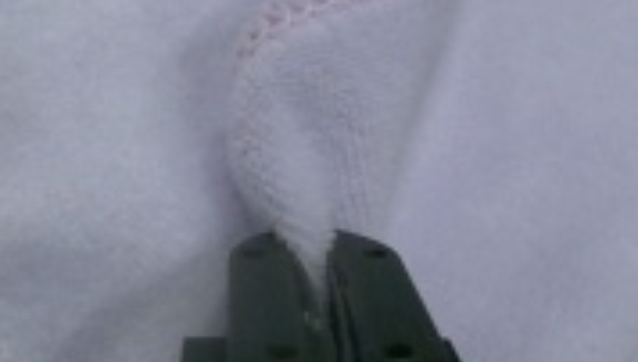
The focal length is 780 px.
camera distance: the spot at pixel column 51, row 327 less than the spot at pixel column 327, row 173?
yep
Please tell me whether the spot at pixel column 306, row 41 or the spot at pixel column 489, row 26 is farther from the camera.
The farther one is the spot at pixel column 489, row 26.
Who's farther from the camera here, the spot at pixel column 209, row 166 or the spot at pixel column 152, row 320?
The spot at pixel column 209, row 166, I'd say.
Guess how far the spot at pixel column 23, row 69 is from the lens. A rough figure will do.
Depth: 124 millimetres.
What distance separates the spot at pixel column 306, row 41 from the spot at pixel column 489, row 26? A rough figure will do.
I'd say 67 millimetres.
